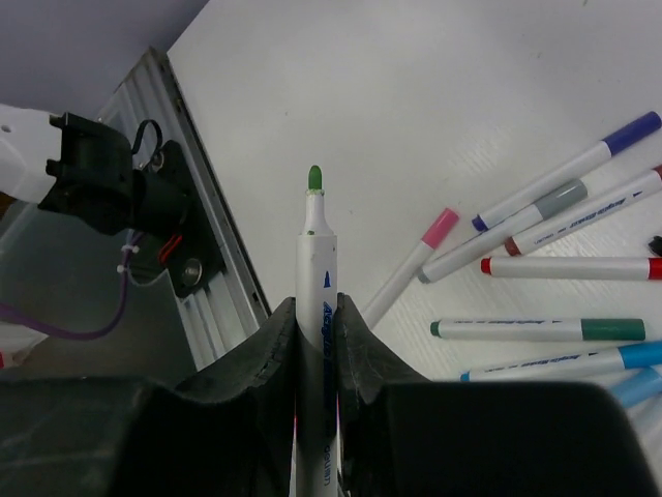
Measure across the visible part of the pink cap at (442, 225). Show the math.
True size ≈ 3.0 cm
Edge pixels: (427, 245), (453, 211)
Size in the image = sqrt((453 - 427)^2 + (245 - 211)^2) = 43 px
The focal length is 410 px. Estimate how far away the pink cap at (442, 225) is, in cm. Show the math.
Distance from the camera = focal length * true size / size in the image = 410 * 3.0 / 43 = 28.6 cm
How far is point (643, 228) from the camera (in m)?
0.235
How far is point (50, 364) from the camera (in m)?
0.556
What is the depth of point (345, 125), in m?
0.367
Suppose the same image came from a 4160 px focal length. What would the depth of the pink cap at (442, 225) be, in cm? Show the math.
Distance from the camera = focal length * true size / size in the image = 4160 * 3.0 / 43 = 290.2 cm
